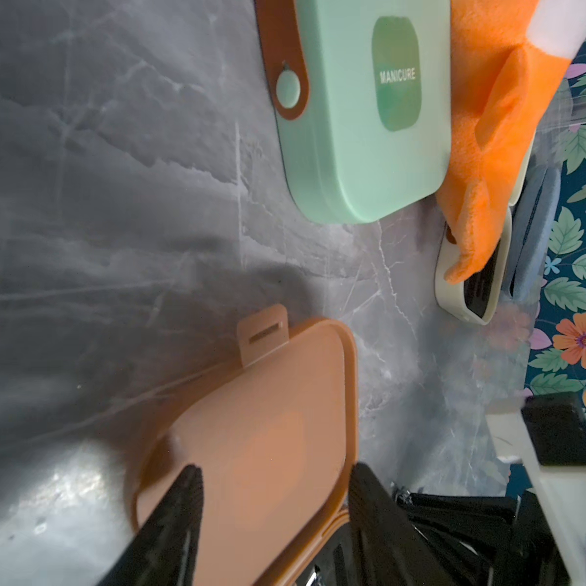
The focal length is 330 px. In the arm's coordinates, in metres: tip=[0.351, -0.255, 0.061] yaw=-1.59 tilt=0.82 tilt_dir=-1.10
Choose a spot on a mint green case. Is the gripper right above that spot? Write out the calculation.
Mint green case: pixel (367, 143)
Where the gripper would land: (216, 431)
Gap right in the image ≈ 0.060 m
Gap up in the image ≈ 0.103 m
Image right, in the arm's axes = (cos(yaw), sin(yaw)) = (cos(-1.59), sin(-1.59)) = (-0.019, -1.000)
Image up, in the arm's axes = (-sin(yaw), cos(yaw)) = (1.000, -0.019)
Move = gap right · image right + gap up · image up = 0.060 · (-0.019, -1.000) + 0.103 · (1.000, -0.019) = (0.102, -0.062) m
Goal = tip + move = (0.351, -0.255) + (0.102, -0.062) = (0.453, -0.317) m
Distance to move = √(0.102² + (-0.062)²) = 0.119 m
Lined up (within 0.02 m)? 0.119 ≥ 0.02, so no
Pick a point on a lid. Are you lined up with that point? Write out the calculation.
Lid: pixel (266, 434)
Where the gripper would land: (216, 431)
Gap right in the image ≈ 0.023 m
Gap up in the image ≈ -0.009 m
Image right, in the arm's axes = (cos(yaw), sin(yaw)) = (cos(-1.59), sin(-1.59)) = (-0.019, -1.000)
Image up, in the arm's axes = (-sin(yaw), cos(yaw)) = (1.000, -0.019)
Move = gap right · image right + gap up · image up = 0.023 · (-0.019, -1.000) + (-0.009) · (1.000, -0.019) = (-0.009, -0.023) m
Goal = tip + move = (0.351, -0.255) + (-0.009, -0.023) = (0.342, -0.278) m
Distance to move = √((-0.009)² + (-0.023)²) = 0.025 m
Lined up (within 0.02 m)? 0.025 ≥ 0.02, so no
